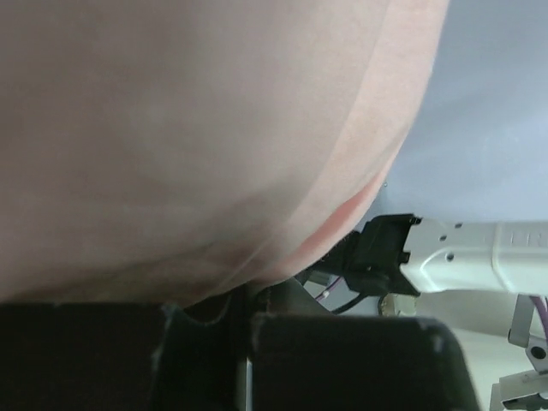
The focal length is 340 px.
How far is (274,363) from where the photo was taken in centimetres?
3.0

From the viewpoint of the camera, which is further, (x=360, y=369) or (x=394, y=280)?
(x=394, y=280)

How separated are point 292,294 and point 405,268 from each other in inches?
10.77

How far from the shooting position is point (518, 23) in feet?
1.377

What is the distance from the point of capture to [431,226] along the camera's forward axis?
0.331 metres

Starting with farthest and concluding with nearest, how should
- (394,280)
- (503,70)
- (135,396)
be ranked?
(503,70)
(394,280)
(135,396)

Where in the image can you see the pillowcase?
(188, 137)

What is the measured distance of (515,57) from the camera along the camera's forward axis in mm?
442

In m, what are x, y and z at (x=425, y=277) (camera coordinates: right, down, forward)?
(0.147, 0.068, 0.322)

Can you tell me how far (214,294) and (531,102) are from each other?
560mm

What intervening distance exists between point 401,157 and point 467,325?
23.07 inches

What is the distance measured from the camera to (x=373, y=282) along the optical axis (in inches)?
13.90

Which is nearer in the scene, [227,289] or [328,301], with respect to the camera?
[227,289]

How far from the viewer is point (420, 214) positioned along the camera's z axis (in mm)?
686

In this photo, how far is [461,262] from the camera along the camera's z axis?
29.2 centimetres

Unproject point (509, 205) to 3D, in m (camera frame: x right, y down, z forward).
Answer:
(0.408, -0.005, 0.572)

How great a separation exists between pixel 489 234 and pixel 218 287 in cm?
28.7

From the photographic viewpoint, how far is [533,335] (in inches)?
25.53
